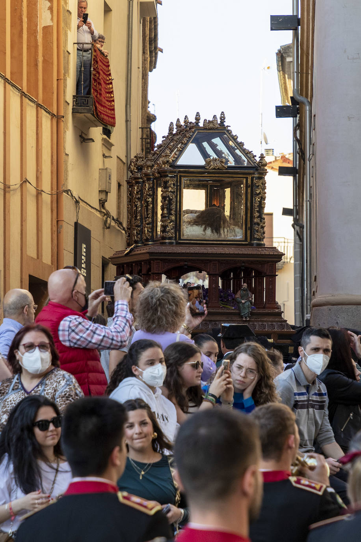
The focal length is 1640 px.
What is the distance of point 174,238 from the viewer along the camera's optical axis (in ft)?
80.1

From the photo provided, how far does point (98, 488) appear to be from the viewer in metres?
5.77

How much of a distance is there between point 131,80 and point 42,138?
17.9 meters

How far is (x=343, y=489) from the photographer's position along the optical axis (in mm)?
9352

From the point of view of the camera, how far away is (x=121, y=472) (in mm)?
6086

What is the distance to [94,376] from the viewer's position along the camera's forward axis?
36.8ft

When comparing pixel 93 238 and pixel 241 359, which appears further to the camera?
pixel 93 238

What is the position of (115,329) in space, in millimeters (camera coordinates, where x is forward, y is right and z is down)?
(11086, -440, 395)

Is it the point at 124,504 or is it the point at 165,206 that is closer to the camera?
the point at 124,504

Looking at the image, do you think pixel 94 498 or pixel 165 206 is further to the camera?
pixel 165 206

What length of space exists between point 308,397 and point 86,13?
2497 centimetres

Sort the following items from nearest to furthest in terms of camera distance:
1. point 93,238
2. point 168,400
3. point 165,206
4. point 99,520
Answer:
point 99,520 → point 168,400 → point 165,206 → point 93,238

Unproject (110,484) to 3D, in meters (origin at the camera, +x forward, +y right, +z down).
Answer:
(5.85, -0.25, 0.76)

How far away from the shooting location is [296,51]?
4869 centimetres

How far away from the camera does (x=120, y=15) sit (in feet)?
146

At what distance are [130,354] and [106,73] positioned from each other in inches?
1059

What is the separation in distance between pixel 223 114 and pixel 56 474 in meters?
17.2

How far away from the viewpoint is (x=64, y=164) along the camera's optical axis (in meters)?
31.8

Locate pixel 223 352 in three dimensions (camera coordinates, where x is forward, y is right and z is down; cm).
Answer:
(1744, 46, 87)

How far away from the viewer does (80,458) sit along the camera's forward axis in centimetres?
594

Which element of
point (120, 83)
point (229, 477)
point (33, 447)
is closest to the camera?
point (229, 477)

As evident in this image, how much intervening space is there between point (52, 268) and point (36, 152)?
2.41 meters

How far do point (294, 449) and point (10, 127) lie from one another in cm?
1930
